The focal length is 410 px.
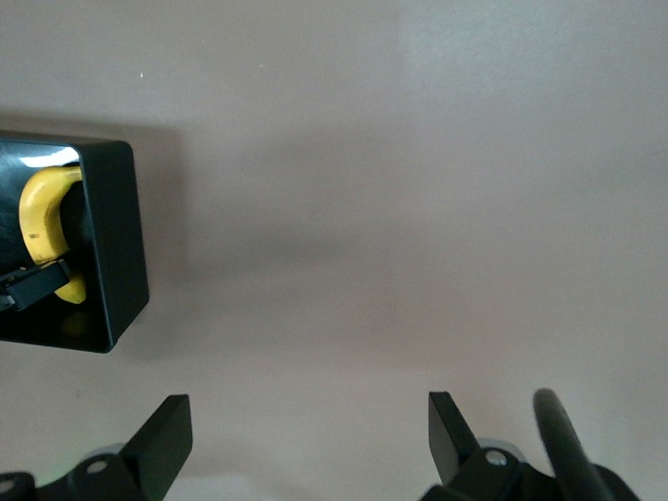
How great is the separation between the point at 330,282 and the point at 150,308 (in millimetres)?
259

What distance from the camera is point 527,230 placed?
467 mm

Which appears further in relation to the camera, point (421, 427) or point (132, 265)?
point (421, 427)

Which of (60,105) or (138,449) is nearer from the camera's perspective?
(138,449)

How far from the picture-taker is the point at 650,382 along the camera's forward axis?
0.524 metres

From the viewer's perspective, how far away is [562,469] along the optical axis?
0.323 feet

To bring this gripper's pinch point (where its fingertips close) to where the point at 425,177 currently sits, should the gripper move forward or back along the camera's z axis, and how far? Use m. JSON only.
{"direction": "forward", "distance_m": 0.294}

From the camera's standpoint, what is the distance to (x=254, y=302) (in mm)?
543

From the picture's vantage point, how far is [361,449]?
621 mm

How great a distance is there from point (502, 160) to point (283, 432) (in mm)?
499

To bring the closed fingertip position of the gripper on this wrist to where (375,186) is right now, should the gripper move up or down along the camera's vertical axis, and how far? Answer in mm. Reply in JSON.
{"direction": "up", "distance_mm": 136}

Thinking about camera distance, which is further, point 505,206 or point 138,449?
point 505,206

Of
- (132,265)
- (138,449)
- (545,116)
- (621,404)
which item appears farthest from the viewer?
(621,404)

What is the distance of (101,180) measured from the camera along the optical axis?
414 mm

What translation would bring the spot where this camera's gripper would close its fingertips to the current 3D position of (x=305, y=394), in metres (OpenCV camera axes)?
(-0.035, 0.149, 0.428)

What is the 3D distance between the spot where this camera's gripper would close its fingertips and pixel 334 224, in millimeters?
339

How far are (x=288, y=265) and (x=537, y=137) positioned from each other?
32.2 cm

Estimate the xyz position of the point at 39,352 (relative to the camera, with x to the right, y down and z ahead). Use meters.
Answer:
(-0.454, 0.153, 0.611)

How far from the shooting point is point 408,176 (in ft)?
1.506

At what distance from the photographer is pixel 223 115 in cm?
45.5

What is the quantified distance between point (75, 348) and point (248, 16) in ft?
1.368

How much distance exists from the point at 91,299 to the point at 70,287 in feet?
0.110

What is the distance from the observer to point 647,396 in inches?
20.96

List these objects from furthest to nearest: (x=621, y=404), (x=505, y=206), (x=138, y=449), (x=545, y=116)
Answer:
(x=621, y=404)
(x=505, y=206)
(x=545, y=116)
(x=138, y=449)

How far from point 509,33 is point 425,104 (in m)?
0.103

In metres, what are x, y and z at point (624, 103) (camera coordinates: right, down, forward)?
(0.294, -0.152, 0.408)

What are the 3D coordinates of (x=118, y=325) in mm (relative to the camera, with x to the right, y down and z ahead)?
(-254, 85, 467)
